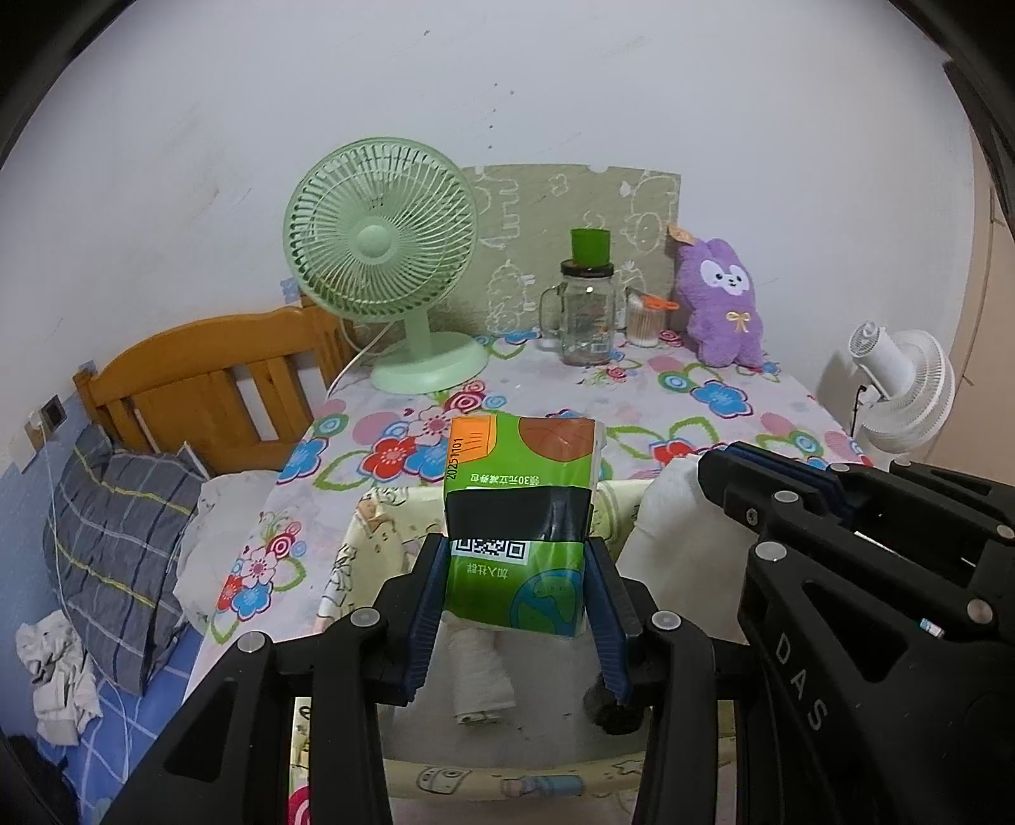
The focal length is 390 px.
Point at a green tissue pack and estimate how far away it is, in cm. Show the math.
Location: (519, 480)
Opposite edges: (446, 513), (588, 528)
Apparent size = √((588 - 446)² + (528 - 513)²) = 143 px
True size ≈ 4.5 cm
Distance from the camera = focal length · true size / apparent size = 390 · 4.5 / 143 = 12.3 cm
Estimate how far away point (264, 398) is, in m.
0.664
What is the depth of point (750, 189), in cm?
47.4
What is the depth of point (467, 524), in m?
0.118
